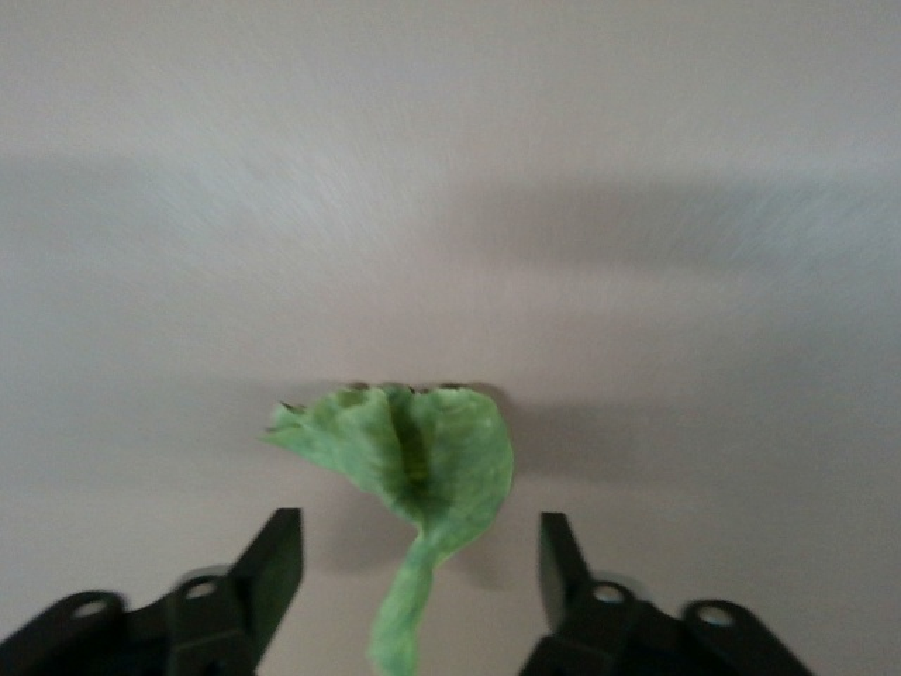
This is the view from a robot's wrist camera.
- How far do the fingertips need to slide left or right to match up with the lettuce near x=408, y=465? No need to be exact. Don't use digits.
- Seven millimetres left
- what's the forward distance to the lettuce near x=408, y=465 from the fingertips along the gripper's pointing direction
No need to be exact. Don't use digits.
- Forty-two millimetres
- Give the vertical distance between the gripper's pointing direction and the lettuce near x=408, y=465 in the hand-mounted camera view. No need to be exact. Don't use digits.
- Thirteen millimetres up
